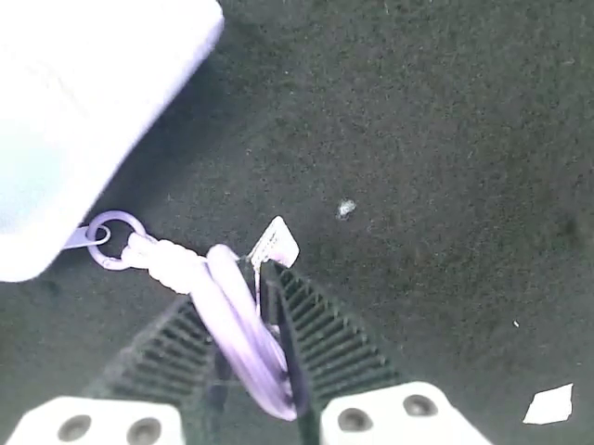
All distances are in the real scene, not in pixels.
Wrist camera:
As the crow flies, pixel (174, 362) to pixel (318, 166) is 0.10 m.
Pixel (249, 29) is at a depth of 0.15 m.
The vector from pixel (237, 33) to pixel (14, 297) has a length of 0.14 m.
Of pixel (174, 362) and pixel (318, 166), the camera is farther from pixel (318, 166).
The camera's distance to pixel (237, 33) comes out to 0.15 m.
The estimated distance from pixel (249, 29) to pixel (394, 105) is 0.06 m.
